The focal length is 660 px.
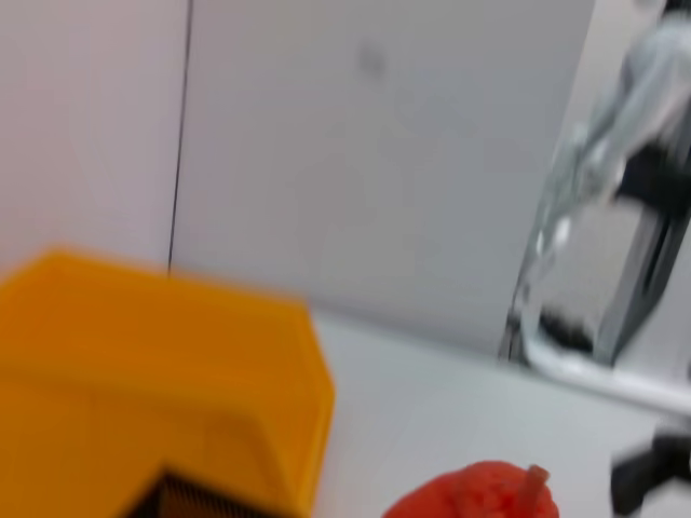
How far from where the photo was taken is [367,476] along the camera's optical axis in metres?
0.360

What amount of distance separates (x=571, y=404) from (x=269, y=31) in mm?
372

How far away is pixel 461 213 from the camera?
53.8cm

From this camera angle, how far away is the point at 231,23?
1.822 ft

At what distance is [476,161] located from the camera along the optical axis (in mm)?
527

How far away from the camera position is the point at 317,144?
0.558 metres

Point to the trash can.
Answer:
(162,368)

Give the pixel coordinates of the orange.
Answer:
(474,498)

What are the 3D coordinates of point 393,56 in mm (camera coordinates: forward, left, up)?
(526, -44, 164)

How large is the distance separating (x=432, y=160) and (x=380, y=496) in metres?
0.284

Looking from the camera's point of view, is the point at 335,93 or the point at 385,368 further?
the point at 335,93

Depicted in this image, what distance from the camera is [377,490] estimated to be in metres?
0.353

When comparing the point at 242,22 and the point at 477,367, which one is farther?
the point at 242,22

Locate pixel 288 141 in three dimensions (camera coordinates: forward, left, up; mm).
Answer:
(565, 43, 103)

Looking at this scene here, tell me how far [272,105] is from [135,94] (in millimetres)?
112

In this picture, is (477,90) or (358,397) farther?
(477,90)

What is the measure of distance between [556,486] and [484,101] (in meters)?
0.288

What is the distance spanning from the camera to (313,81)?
21.63 inches

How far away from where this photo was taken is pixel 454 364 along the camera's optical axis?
46.0 centimetres
